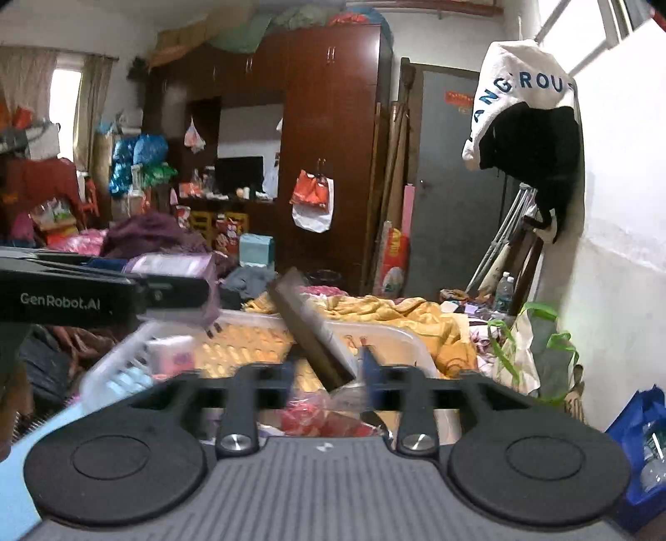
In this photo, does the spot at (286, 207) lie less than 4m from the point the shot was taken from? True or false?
True.

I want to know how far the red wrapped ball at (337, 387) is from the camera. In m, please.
This photo doesn't show any red wrapped ball.

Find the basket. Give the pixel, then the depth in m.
(400, 337), 0.32m

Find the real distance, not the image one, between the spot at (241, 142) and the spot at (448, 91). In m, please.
~2.14m.

